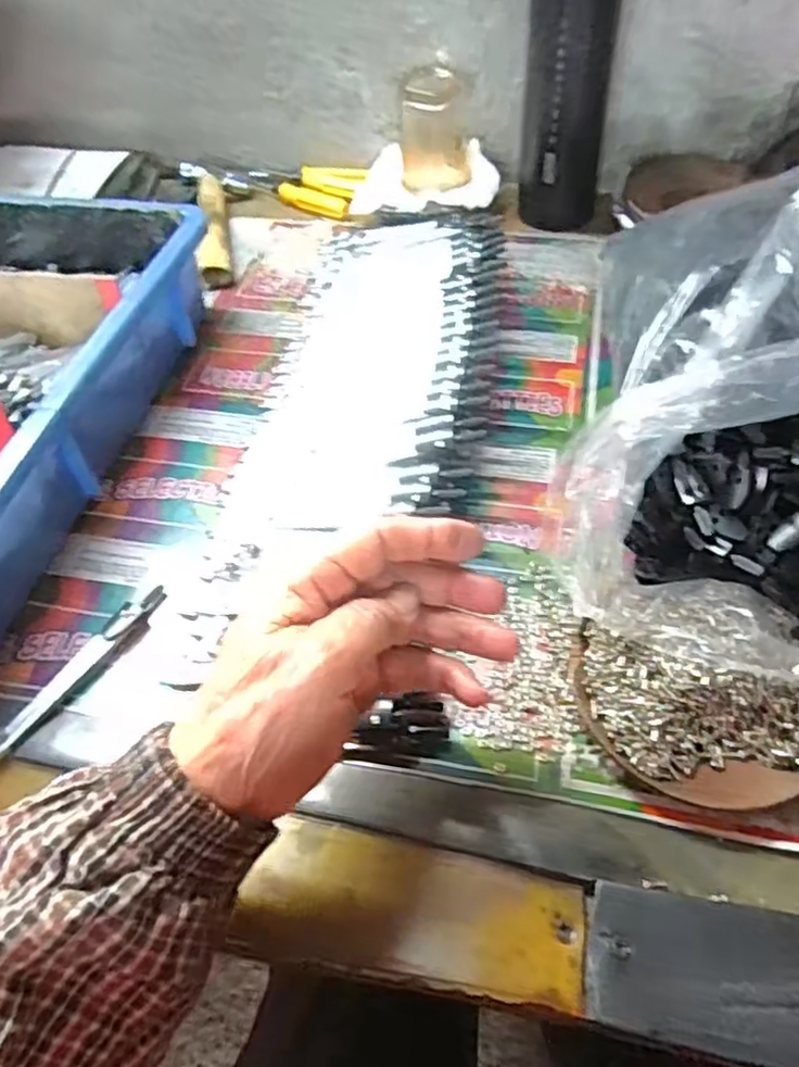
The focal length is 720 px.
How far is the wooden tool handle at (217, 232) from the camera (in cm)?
61.1
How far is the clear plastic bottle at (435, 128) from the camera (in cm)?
59.0
